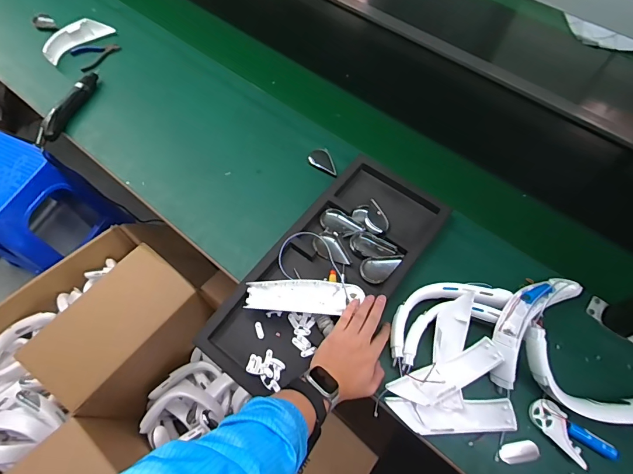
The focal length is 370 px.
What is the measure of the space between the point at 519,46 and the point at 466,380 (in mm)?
1741

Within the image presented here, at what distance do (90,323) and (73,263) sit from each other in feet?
1.323

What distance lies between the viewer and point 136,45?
1.027 meters

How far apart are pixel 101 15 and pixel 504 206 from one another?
133.3 cm

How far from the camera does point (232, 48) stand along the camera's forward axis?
62.92 inches

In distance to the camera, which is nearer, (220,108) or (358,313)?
(358,313)

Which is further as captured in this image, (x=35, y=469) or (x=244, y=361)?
(x=35, y=469)

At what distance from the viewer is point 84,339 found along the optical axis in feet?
3.144

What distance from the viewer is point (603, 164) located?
1135 mm

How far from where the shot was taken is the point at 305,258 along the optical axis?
2.298 ft

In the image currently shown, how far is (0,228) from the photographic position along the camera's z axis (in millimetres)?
1172

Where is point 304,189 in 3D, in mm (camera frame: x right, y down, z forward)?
(-26, -102, 801)

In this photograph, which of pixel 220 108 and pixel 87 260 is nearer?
pixel 220 108

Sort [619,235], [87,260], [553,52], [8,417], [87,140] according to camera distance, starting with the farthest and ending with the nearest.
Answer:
[553,52] > [87,260] > [8,417] > [619,235] > [87,140]

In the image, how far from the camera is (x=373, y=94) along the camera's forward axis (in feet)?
6.045

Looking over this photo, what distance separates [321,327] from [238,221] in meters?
0.289

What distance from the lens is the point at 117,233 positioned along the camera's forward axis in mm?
1320

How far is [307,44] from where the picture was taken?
2.073 meters

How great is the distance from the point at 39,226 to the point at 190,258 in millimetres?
920

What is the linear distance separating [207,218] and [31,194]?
2.766 feet

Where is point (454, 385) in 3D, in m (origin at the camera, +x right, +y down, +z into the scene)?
(0.215, 0.233, 0.584)

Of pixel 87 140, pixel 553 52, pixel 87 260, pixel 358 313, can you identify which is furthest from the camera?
pixel 553 52

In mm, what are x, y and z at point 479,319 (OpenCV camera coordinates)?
(271, 136, 620)
